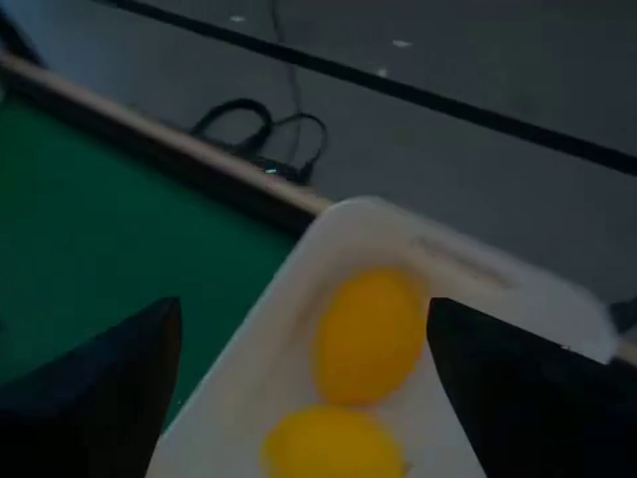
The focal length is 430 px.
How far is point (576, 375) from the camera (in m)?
0.066
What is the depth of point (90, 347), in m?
0.076
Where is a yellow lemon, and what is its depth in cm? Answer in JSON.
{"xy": [369, 339], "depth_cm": 22.9}
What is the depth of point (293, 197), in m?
0.318
